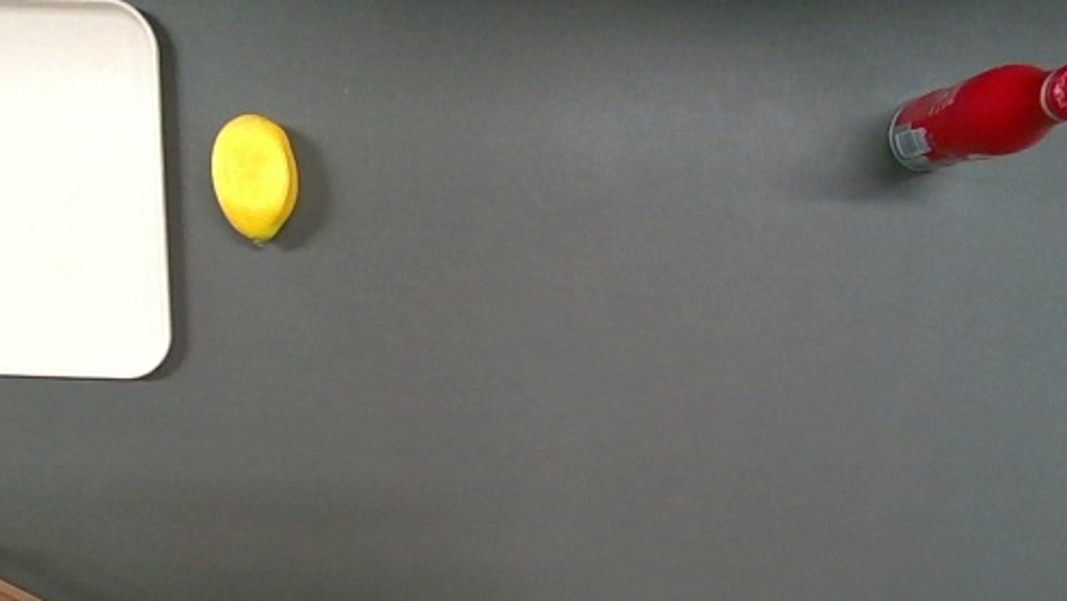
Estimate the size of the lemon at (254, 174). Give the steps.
Real size ≈ 8.7 cm
Edges: (254, 115), (254, 243)
Size in pixels = 243 − 115 = 128 px
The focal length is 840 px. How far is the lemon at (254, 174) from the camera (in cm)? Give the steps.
Distance = focal length × real size / size in pixels = 840 × 8.7 / 128 = 57.1 cm
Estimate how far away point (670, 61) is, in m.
0.595
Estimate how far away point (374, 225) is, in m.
0.614
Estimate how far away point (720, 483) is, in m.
0.652
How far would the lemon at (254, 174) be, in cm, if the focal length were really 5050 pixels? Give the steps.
Distance = focal length × real size / size in pixels = 5050 × 8.7 / 128 = 343.2 cm
